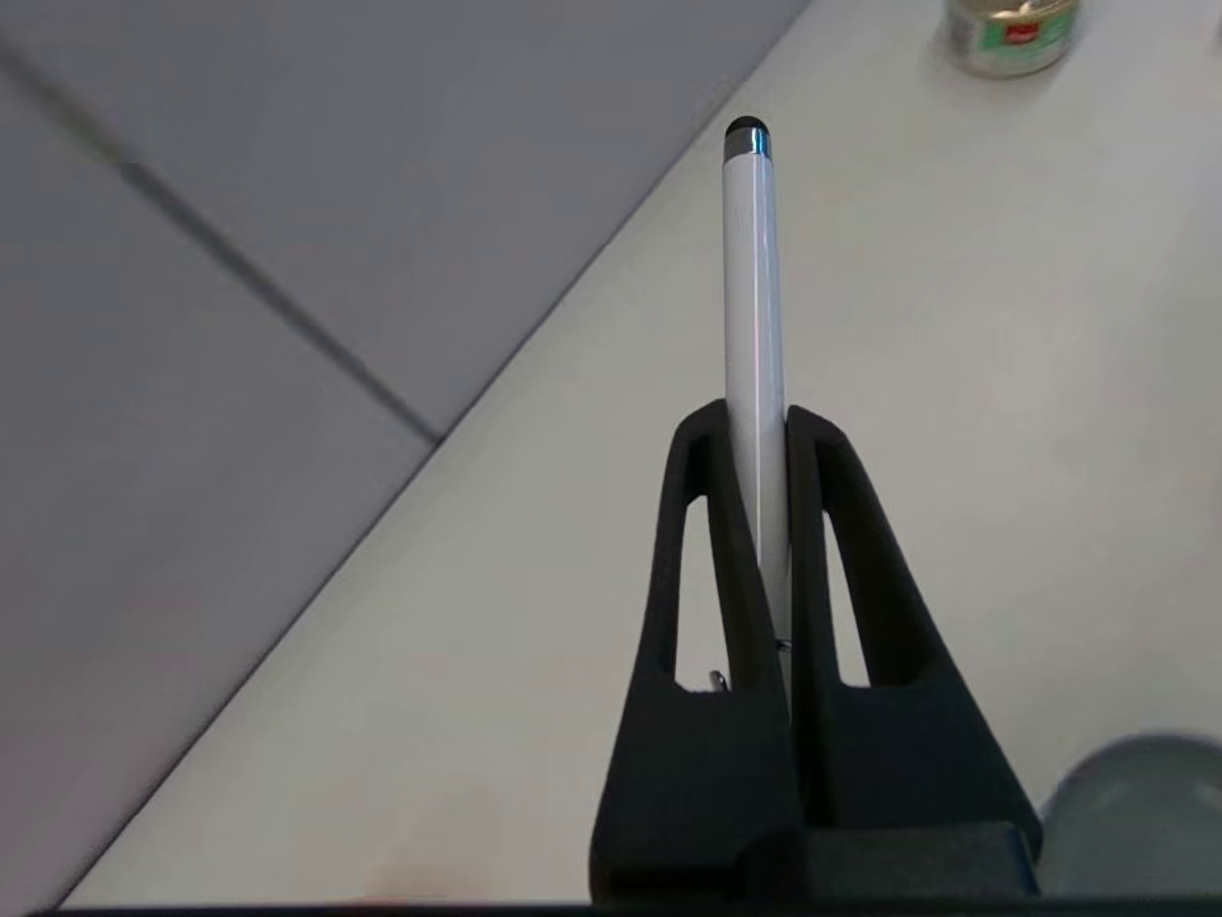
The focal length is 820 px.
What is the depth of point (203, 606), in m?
0.30
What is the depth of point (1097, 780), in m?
0.26
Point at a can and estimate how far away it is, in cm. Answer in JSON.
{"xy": [1016, 49], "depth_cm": 38.0}
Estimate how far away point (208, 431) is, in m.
0.27
